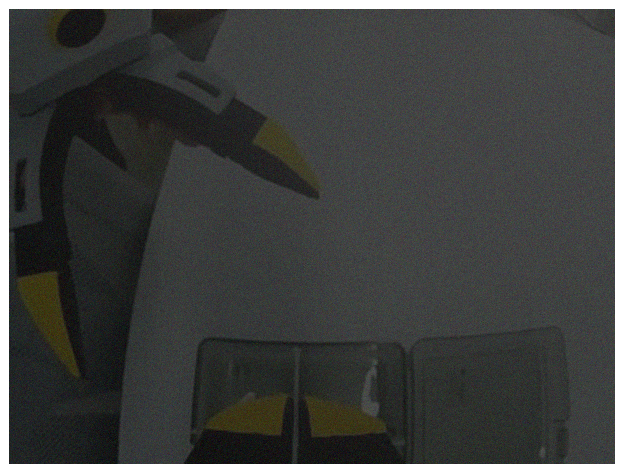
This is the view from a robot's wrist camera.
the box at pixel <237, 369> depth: 17.5cm
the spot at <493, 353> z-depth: 18.1cm
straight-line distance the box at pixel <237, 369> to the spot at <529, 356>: 18.5cm
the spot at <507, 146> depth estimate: 29.1cm
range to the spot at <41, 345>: 19.6cm
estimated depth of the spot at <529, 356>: 17.7cm
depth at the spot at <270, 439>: 7.6cm
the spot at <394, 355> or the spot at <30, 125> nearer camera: The spot at <30, 125>
